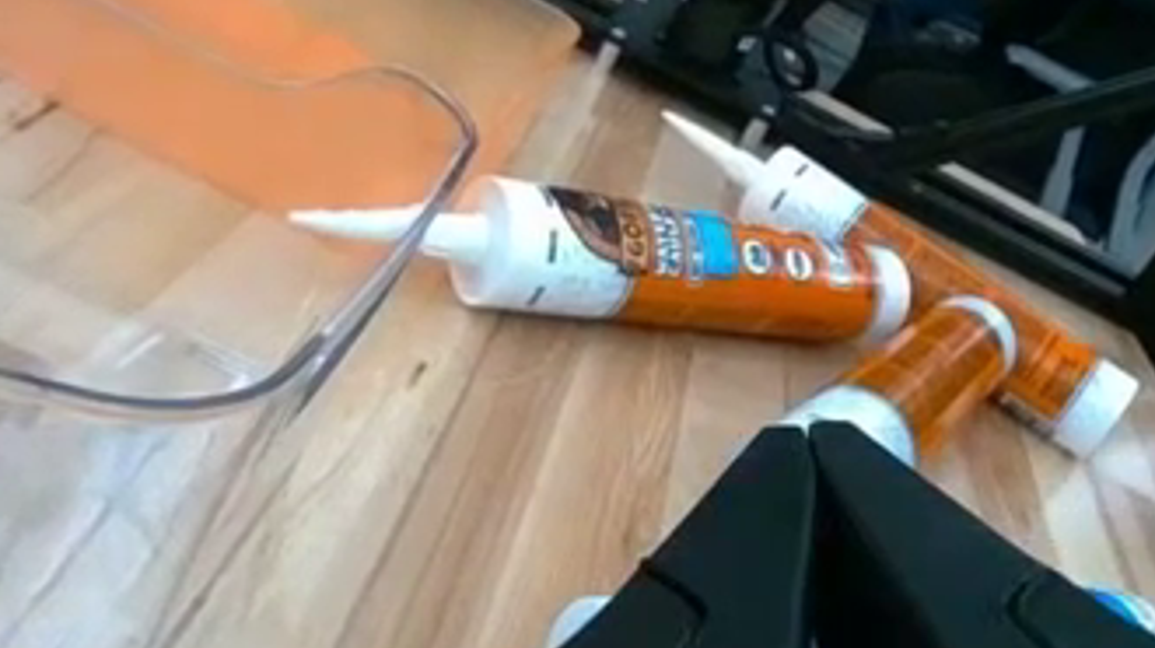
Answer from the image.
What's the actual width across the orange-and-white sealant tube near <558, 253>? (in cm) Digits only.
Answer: 4.8
